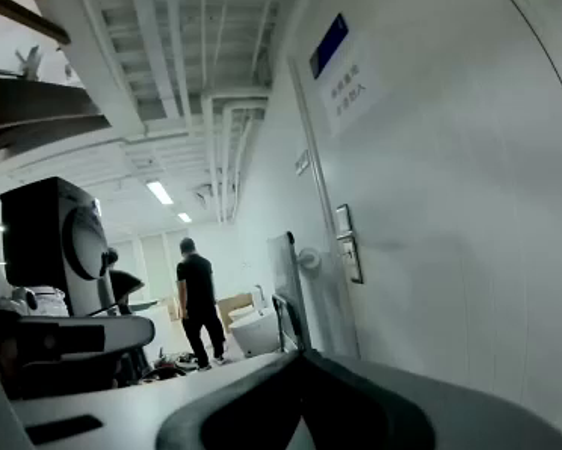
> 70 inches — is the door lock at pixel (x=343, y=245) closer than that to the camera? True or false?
true
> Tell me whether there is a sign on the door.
Yes, there is a sign on the door.
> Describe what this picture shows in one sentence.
A tilted wide-angle view of a white room shows a large door on the right, a person in dark clothes standing in the background, and pipes running along the ceiling, with a dark gripper at the bottom edge.
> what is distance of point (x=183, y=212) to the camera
157 inches
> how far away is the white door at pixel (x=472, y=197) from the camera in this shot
16 inches
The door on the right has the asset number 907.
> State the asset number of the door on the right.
907
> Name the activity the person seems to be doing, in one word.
Standing
